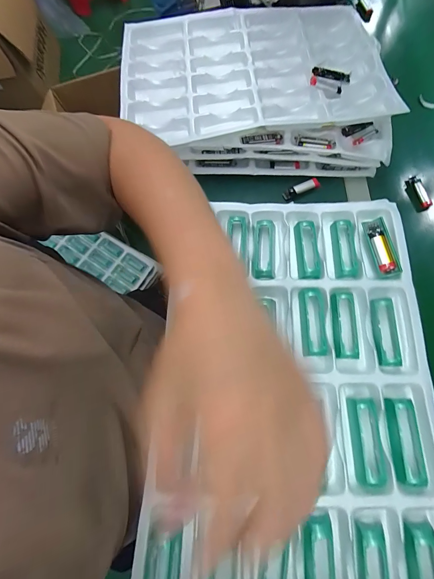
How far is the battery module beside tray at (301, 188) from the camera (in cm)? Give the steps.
Edge pixels: (283, 198), (318, 180)
Real span ≈ 7.2 cm
Span in the image = √((318 − 283)² + (198 − 180)²) = 39 px
Focal length ≈ 290 px
Depth = focal length × real span ÷ span in the image = 290 × 7.2 ÷ 39 = 53.5 cm
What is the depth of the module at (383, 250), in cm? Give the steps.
Edge pixels: (371, 220), (391, 275)
Real span ≈ 7.7 cm
Span in the image = √((391 − 371)² + (275 − 220)²) = 59 px
Depth = focal length × real span ÷ span in the image = 290 × 7.7 ÷ 59 = 37.8 cm
